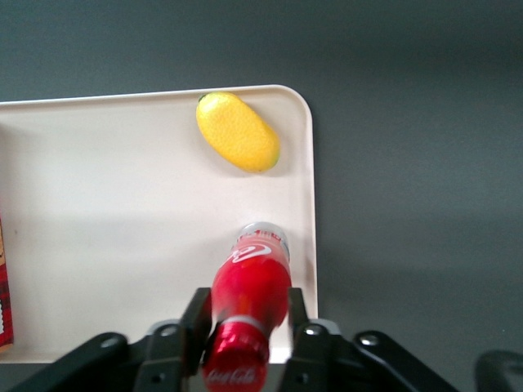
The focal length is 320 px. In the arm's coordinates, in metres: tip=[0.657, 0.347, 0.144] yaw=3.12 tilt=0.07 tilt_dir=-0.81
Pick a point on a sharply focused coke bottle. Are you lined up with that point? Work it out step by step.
Sharply focused coke bottle: pixel (251, 285)
Going straight down, the gripper lands at: (245, 304)
Error right in the image ~ 0.003 m
Error up in the image ~ 0.008 m
Image right, in the arm's axes = (cos(yaw), sin(yaw)) = (cos(3.12), sin(3.12)) = (-1.000, 0.022)
Image up, in the arm's axes = (-sin(yaw), cos(yaw)) = (-0.022, -1.000)
Move = error right * image right + error up * image up = 0.003 * (-1.000, 0.022) + 0.008 * (-0.022, -1.000) = (-0.003, -0.008) m
Goal = tip + move = (0.657, 0.347) + (-0.003, -0.008) = (0.654, 0.339) m
Distance to move = sqrt((-0.003)**2 + (-0.008)**2) = 0.009 m
Lined up (within 0.02 m)? 0.009 < 0.02, so yes
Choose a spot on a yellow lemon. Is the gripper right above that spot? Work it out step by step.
Yellow lemon: pixel (237, 132)
Going straight down, the gripper lands at: (245, 304)
Error right in the image ~ -0.017 m
Error up in the image ~ 0.098 m
Image right, in the arm's axes = (cos(yaw), sin(yaw)) = (cos(3.12), sin(3.12)) = (-1.000, 0.022)
Image up, in the arm's axes = (-sin(yaw), cos(yaw)) = (-0.022, -1.000)
Move = error right * image right + error up * image up = -0.017 * (-1.000, 0.022) + 0.098 * (-0.022, -1.000) = (0.015, -0.098) m
Goal = tip + move = (0.657, 0.347) + (0.015, -0.098) = (0.672, 0.249) m
Distance to move = sqrt(0.015**2 + (-0.098)**2) = 0.099 m
Lined up (within 0.02 m)? 0.099 >= 0.02, so no
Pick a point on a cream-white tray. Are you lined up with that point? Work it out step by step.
Cream-white tray: pixel (124, 211)
Going straight down, the gripper lands at: (245, 304)
Error right in the image ~ -0.141 m
Error up in the image ~ 0.029 m
Image right, in the arm's axes = (cos(yaw), sin(yaw)) = (cos(3.12), sin(3.12)) = (-1.000, 0.022)
Image up, in the arm's axes = (-sin(yaw), cos(yaw)) = (-0.022, -1.000)
Move = error right * image right + error up * image up = -0.141 * (-1.000, 0.022) + 0.029 * (-0.022, -1.000) = (0.140, -0.032) m
Goal = tip + move = (0.657, 0.347) + (0.140, -0.032) = (0.797, 0.315) m
Distance to move = sqrt(0.140**2 + (-0.032)**2) = 0.144 m
Lined up (within 0.02 m)? 0.144 >= 0.02, so no
